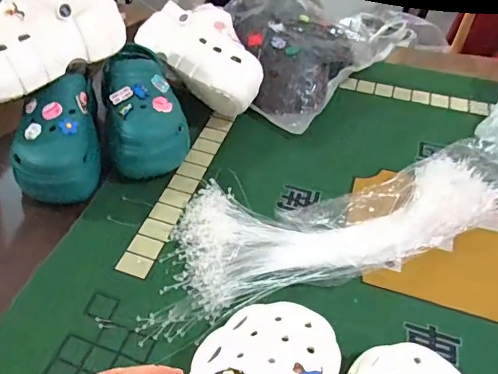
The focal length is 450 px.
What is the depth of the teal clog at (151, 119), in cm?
66.3
